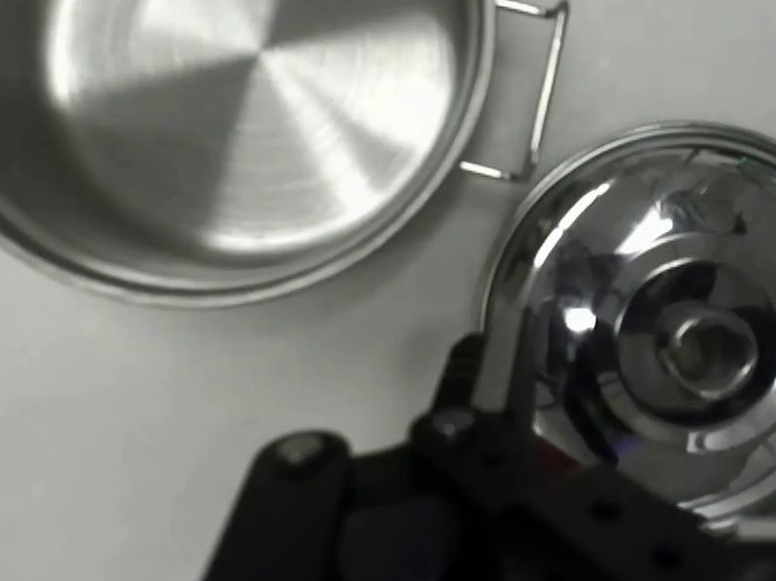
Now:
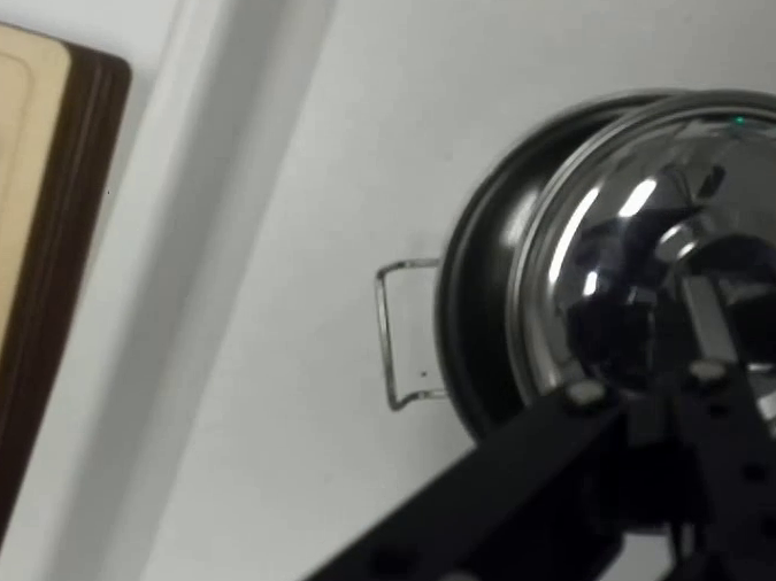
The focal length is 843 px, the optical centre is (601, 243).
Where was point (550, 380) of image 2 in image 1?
moved
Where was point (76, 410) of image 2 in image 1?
out of view
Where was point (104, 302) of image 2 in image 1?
out of view
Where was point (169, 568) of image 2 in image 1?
out of view
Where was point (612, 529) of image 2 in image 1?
on the gripper
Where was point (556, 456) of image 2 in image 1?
on the gripper
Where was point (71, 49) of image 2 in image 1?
out of view
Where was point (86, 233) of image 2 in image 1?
out of view
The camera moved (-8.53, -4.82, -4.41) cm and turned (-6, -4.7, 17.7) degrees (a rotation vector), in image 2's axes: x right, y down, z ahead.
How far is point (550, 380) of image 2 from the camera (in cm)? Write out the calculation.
In image 1: it moved, so can't triangulate
Depth by eye ≈ 18.5 cm
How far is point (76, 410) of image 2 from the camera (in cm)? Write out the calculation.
In image 1: out of view, so can't triangulate
Depth by eye ≈ 21.4 cm
